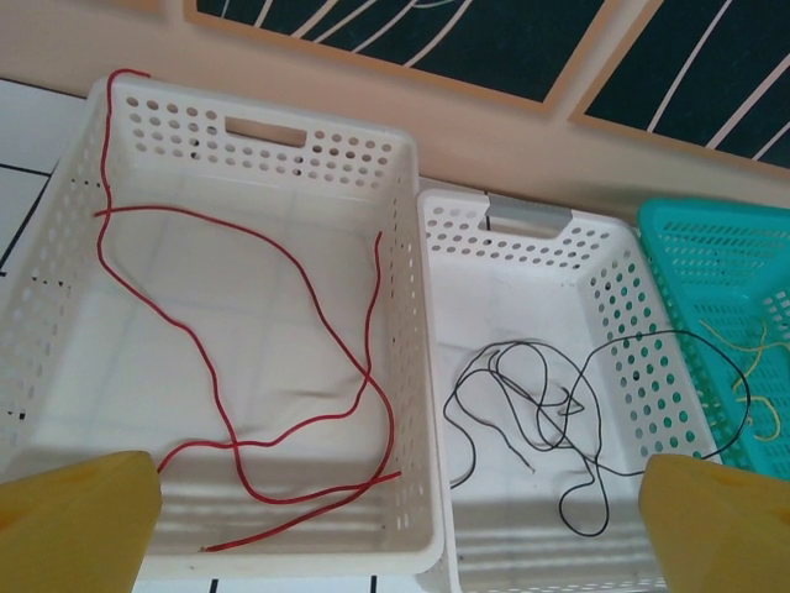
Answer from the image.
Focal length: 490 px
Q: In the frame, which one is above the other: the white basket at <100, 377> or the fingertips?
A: the white basket at <100, 377>
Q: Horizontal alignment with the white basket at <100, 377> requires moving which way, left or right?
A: left
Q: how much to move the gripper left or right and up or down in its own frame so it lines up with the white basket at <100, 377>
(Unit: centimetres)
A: 20.6 cm left; 12.6 cm down
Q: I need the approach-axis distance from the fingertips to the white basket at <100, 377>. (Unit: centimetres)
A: 20.7 cm
